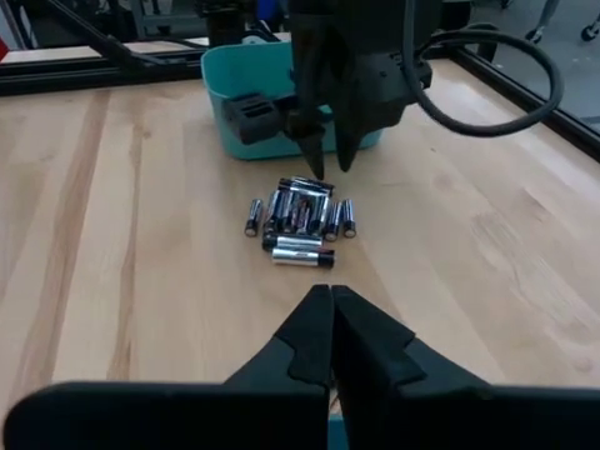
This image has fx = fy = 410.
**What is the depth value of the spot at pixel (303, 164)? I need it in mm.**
433 millimeters.

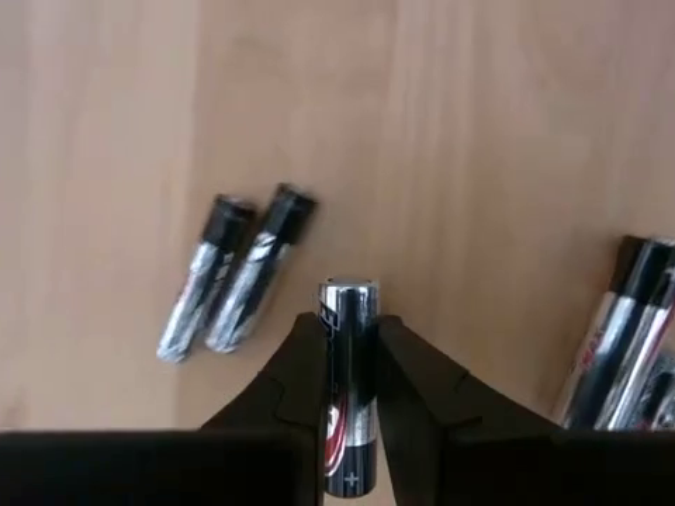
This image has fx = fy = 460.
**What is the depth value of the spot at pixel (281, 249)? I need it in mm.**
106 millimeters.

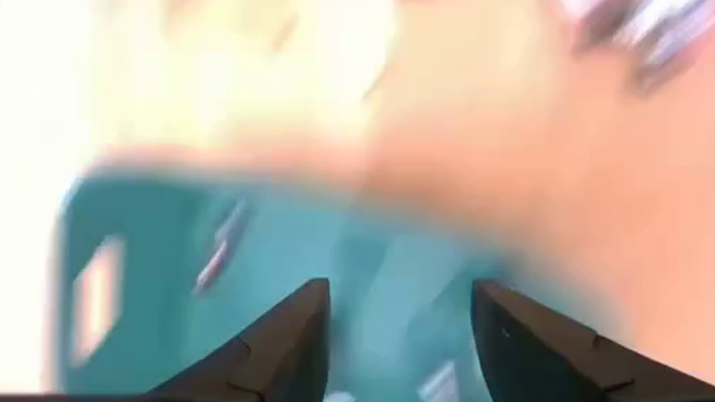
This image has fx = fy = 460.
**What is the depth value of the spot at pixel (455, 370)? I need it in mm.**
223 millimeters.

